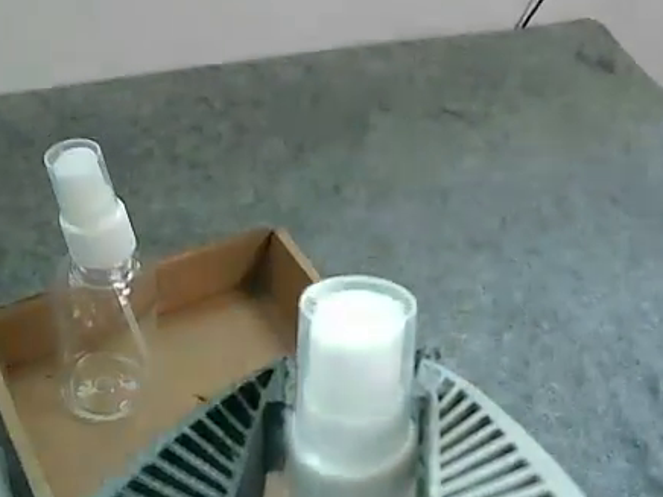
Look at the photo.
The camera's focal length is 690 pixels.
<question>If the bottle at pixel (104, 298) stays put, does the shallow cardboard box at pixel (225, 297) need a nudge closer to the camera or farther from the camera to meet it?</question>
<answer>closer</answer>
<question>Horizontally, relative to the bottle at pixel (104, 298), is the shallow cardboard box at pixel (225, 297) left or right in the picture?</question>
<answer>right</answer>
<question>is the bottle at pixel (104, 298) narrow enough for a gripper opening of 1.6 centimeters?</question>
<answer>nope</answer>
